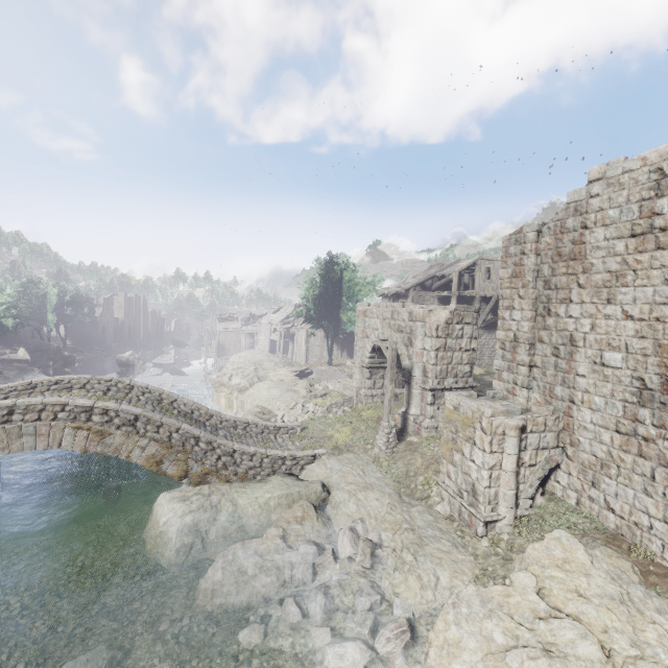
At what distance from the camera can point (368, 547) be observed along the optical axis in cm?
954

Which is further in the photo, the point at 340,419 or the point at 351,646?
the point at 340,419

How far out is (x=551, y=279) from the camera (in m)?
10.4

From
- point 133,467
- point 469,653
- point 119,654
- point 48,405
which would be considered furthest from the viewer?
point 133,467

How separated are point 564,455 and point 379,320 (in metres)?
11.0

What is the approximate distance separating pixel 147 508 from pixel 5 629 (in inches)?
199

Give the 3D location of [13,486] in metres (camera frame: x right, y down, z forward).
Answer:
(-14.45, 6.89, 15.04)

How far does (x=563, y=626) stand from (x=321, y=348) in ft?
133

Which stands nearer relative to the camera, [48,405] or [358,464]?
[48,405]

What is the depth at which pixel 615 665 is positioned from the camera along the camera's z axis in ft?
17.0

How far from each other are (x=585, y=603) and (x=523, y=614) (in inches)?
41.2

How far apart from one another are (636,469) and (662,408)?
166 centimetres

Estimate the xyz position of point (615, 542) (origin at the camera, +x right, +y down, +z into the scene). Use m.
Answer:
(7.03, 5.20, 8.34)

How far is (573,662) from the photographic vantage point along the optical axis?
5.17 metres

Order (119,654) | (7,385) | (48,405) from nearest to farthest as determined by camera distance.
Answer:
(119,654) < (48,405) < (7,385)

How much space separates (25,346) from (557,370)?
60.0 m

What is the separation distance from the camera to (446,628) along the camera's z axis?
6.02 m

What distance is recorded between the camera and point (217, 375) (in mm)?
29359

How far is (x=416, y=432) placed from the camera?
1553 cm

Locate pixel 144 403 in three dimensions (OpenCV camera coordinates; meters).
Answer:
(-8.45, 3.09, 14.89)

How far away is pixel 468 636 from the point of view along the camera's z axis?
5820 millimetres

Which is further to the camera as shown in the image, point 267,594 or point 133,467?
point 133,467

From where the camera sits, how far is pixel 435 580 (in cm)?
827
